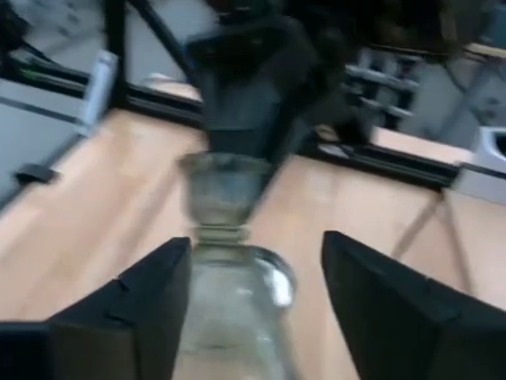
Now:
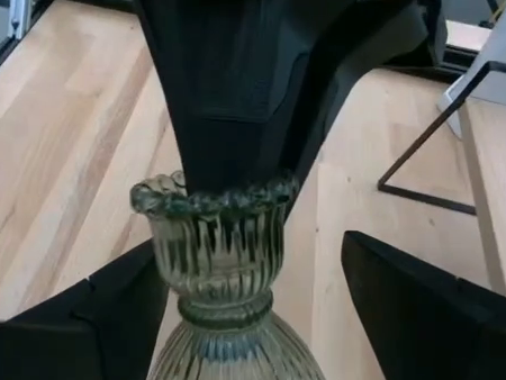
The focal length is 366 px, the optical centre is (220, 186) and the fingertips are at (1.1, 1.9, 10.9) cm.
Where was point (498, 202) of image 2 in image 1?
[477, 270]
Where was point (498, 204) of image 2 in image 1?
[477, 270]
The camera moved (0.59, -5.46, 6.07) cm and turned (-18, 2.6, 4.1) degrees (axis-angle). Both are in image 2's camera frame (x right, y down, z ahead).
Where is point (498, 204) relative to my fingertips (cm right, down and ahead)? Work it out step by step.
In image 1: (477, 270)
Lens distortion: small
Corrected for the turn = (477, 270) rotated by (18, -2.6, -4.1) degrees = (451, 136)
Parallax in y = 136 - 204 = -68 px
Pixels from centre = 136 - 186 = -50 px
Depth = (focal length * move down - pixels from centre * move ahead) / parallax = (366 * (-5.46) - (-50) * 6.07) / (-68) = (-1998.36 - (-303.5)) / (-68) = -1694.86 / (-68) = 24.9 cm
Right of the camera: about 19.1 cm
Down from the camera: about 1.2 cm
Offset = (right, down, depth) - fingertips = (19.1, 1.2, 24.9) - (1.1, 1.9, 10.9) = (18.0, -0.7, 14.0) cm
Between the fingers? no
